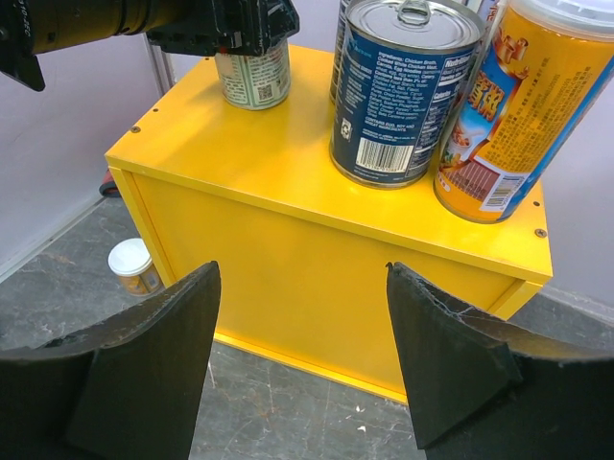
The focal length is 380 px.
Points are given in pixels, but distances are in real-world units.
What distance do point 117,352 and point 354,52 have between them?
0.216 m

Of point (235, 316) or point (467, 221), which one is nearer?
point (467, 221)

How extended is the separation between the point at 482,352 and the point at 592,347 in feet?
2.260

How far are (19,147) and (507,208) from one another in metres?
0.728

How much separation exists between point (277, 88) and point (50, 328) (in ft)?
1.663

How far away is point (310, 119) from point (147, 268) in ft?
1.190

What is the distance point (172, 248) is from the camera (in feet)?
1.288

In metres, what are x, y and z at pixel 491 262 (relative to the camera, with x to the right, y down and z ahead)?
(0.128, 0.021, 0.258)

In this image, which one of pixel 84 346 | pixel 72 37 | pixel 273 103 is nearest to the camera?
pixel 84 346

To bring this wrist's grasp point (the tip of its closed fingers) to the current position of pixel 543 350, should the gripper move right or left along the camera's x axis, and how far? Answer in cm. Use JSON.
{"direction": "right", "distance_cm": 4.4}

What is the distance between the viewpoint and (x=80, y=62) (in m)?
0.645

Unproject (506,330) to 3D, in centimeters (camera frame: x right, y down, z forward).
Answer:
(4.4, 2.2, 8.2)

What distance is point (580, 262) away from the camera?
1.948ft

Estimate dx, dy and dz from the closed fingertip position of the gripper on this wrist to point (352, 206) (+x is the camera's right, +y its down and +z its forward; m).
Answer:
(0.036, -0.035, 0.130)

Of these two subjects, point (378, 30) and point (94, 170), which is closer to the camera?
point (378, 30)

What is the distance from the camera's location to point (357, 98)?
244 mm

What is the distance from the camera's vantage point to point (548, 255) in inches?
10.26

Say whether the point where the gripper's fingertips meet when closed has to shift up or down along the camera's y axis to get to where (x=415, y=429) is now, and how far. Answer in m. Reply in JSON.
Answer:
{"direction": "down", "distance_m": 0.043}

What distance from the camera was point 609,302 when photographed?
619mm

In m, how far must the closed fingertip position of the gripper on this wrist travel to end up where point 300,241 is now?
0.163

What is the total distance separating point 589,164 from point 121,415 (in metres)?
0.606

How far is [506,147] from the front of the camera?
0.744ft

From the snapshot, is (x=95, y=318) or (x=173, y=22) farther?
(x=95, y=318)

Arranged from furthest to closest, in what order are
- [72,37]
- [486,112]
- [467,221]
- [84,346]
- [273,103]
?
[273,103]
[467,221]
[486,112]
[72,37]
[84,346]

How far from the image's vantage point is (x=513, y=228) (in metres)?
0.274

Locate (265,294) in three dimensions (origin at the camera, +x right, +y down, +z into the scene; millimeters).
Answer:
(-45, 69, 410)

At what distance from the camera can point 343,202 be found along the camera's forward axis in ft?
0.921
